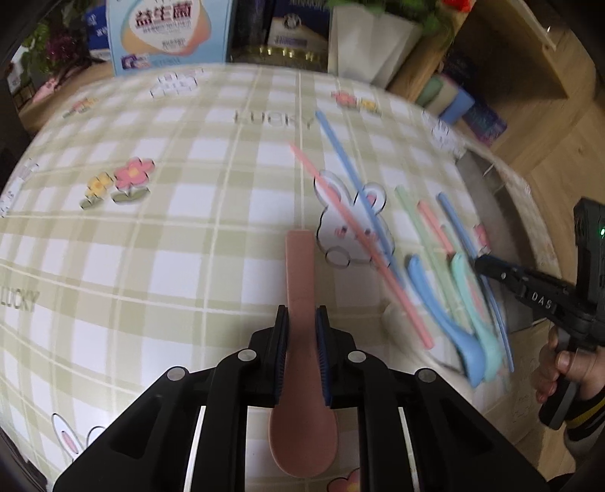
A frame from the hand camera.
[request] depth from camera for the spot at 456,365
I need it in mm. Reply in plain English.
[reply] Along the camera's viewing axis, the spot at 456,365 is 160 millimetres out.
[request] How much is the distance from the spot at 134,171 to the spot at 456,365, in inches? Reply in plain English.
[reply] Measured in 3D, the distance from the spot at 134,171 to the spot at 456,365 is 13.7 inches.
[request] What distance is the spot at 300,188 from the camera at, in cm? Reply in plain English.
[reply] In this image, the depth of the spot at 300,188 is roughly 19.8 centimetres.
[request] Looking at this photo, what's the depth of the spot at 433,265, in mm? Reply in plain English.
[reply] The spot at 433,265 appears at a camera distance of 198 millimetres.
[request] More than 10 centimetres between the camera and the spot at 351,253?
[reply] Yes
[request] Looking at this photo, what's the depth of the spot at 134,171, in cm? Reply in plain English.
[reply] From the viewpoint of this photo, the spot at 134,171 is 16.7 centimetres away.
